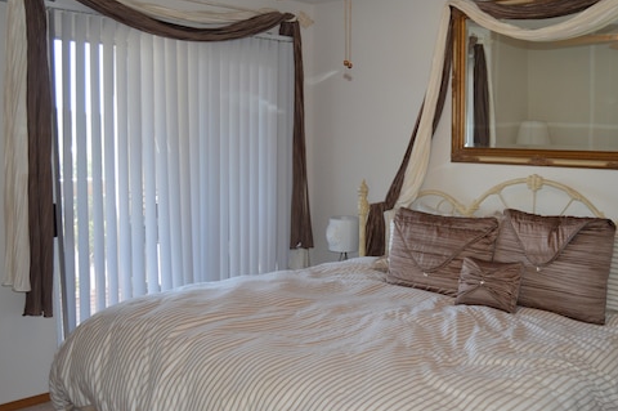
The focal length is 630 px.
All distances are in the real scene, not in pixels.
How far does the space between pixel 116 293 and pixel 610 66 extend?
320 cm

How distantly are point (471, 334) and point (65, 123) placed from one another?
2.62 metres

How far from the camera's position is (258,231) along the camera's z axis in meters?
4.75

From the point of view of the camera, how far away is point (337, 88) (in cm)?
486

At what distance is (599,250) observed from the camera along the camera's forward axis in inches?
112

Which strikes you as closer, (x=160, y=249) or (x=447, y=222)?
(x=447, y=222)

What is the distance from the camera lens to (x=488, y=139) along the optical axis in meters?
3.94

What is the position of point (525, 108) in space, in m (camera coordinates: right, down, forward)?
(1.30, -0.58, 3.73)

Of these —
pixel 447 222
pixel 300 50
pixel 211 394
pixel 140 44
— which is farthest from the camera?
pixel 300 50

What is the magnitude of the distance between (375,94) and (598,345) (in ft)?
8.67

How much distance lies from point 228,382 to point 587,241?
1766mm

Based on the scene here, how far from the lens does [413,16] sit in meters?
4.28

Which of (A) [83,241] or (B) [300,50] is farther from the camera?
(B) [300,50]

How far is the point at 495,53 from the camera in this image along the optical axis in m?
3.87

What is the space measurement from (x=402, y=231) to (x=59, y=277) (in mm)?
2043

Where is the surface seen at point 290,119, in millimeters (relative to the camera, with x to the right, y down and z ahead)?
(-142, -666, 4879)

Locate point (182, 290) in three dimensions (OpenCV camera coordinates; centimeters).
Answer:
(-64, 43, 323)

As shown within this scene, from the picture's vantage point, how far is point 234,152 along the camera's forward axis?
457 cm

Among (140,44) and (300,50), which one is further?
(300,50)

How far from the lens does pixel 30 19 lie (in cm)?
355

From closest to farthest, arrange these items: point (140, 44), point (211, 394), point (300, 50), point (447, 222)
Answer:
point (211, 394) → point (447, 222) → point (140, 44) → point (300, 50)

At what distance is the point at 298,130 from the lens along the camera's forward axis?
191 inches

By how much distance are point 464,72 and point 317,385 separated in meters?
2.64
